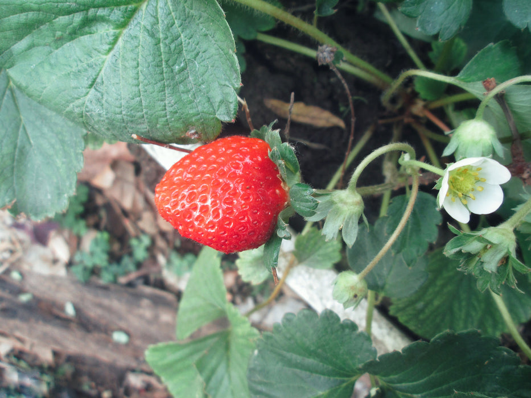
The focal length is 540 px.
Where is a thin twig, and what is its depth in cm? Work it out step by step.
Position in the image: (352, 120)
Edge pixels: (335, 65), (342, 186)
Span in the image = sqrt((342 - 335)^2 + (186 - 65)^2) = 121 px
Real span ≈ 3.5 cm
Distance = focal length * real span / span in the image = 540 * 3.5 / 121 = 15.6 cm
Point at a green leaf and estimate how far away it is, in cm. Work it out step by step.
Position in the image: (202, 294)
Edge pixels: (185, 338), (215, 251)
Span in the image = sqrt((215 - 185)^2 + (338 - 251)^2) = 92 px
Real span ≈ 3.5 cm
Distance = focal length * real span / span in the image = 540 * 3.5 / 92 = 20.5 cm
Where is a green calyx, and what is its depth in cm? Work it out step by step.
Position in the image: (487, 256)
Edge pixels: (452, 239), (526, 273)
Span in the image = sqrt((526 - 452)^2 + (273 - 239)^2) = 81 px
Real span ≈ 1.9 cm
Distance = focal length * real span / span in the image = 540 * 1.9 / 81 = 12.7 cm
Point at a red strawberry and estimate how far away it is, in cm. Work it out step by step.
Position in the image: (224, 194)
Edge pixels: (156, 203), (283, 186)
Span in the image = sqrt((283 - 156)^2 + (203 - 186)^2) = 128 px
Real span ≈ 3.2 cm
Distance = focal length * real span / span in the image = 540 * 3.2 / 128 = 13.5 cm
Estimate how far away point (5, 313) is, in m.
0.242
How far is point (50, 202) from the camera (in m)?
0.167
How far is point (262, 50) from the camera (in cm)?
18.9
